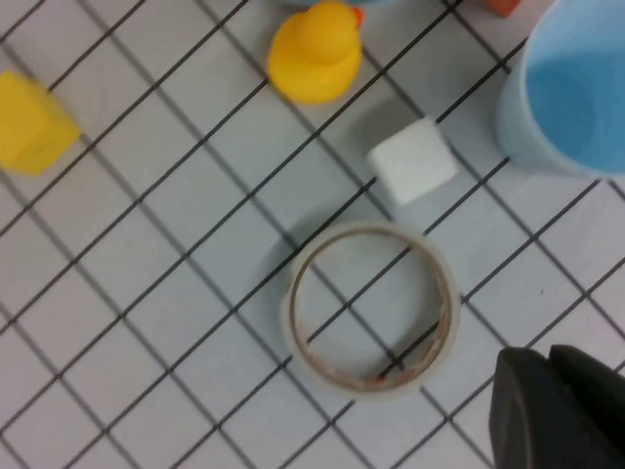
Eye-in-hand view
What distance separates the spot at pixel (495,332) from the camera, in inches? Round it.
Maybe 13 in.

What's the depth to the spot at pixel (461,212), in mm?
Maybe 326 mm.

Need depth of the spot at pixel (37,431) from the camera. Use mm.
The depth is 334 mm.

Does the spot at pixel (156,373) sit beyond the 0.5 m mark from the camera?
No

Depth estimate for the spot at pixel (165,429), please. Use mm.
Somewhere near 329 mm.

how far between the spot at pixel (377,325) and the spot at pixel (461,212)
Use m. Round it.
roughly 0.08 m

